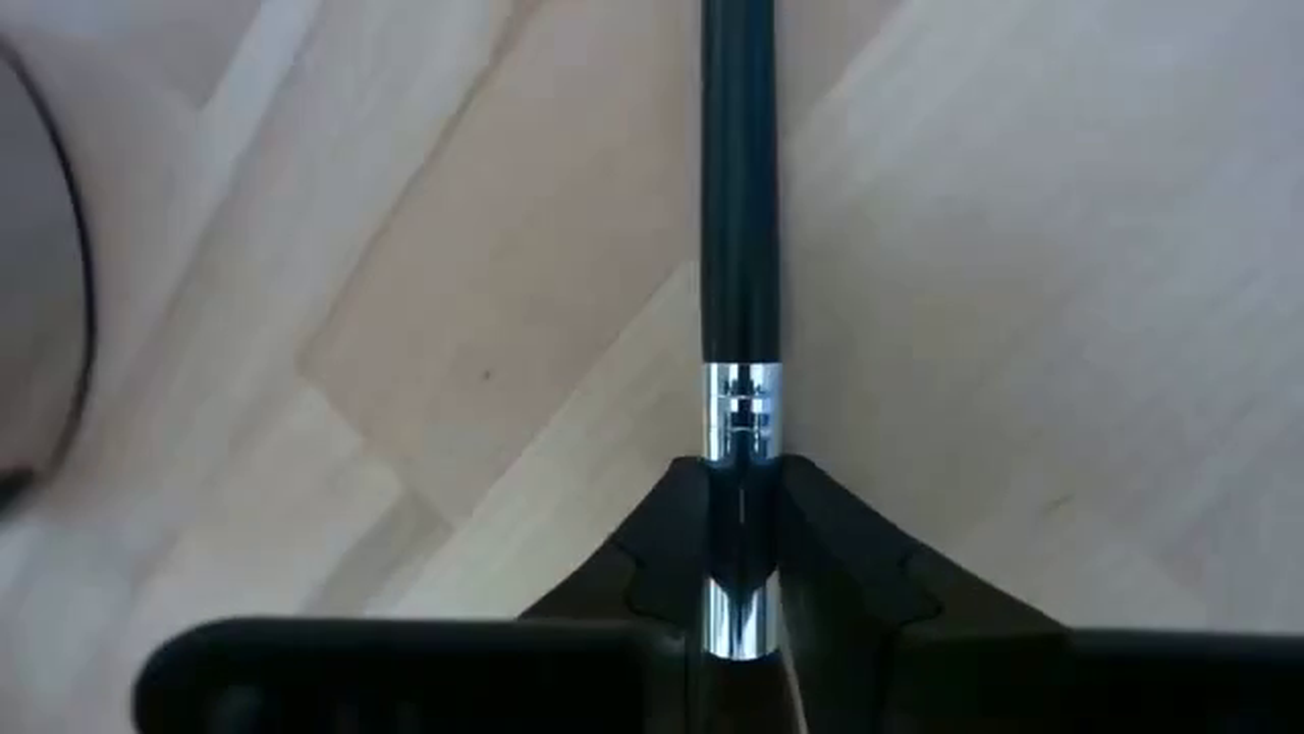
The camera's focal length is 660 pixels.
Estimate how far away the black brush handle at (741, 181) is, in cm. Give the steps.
True size ≈ 1.2 cm
Edges: (701, 181), (777, 181)
Size in pixels = 777 − 701 = 76 px
Depth = focal length × true size ÷ size in pixels = 660 × 1.2 ÷ 76 = 10.4 cm
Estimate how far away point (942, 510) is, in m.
0.102
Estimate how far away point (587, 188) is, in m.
0.109
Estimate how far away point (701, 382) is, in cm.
11.0
